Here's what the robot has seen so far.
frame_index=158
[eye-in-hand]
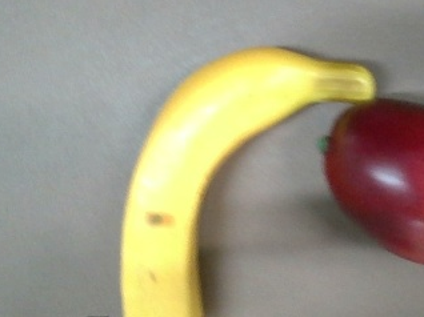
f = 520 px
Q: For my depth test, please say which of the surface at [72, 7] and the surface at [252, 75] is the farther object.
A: surface at [72, 7]
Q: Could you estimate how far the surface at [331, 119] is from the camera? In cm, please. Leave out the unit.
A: 24.2
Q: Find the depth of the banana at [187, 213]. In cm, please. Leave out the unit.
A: 23.4
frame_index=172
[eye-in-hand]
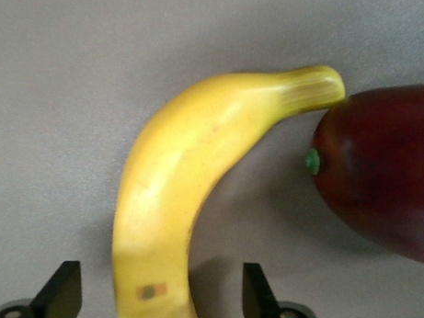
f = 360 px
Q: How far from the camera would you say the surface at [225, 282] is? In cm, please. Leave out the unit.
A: 17.5
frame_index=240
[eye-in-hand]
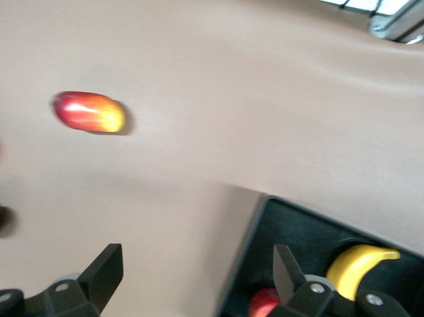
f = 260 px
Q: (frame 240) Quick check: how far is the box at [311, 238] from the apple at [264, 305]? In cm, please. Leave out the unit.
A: 13.4
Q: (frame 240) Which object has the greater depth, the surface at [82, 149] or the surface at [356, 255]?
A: surface at [82, 149]
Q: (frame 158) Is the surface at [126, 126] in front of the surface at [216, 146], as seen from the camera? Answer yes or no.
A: no
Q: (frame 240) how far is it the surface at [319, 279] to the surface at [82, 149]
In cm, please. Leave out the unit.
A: 45.6
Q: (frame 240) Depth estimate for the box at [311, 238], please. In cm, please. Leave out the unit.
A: 42.9
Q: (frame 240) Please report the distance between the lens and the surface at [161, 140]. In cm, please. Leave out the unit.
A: 45.0
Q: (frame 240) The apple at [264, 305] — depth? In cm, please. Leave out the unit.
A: 37.7
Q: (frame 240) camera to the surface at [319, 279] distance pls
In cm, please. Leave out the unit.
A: 11.7
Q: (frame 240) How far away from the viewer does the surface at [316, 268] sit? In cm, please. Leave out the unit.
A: 43.0
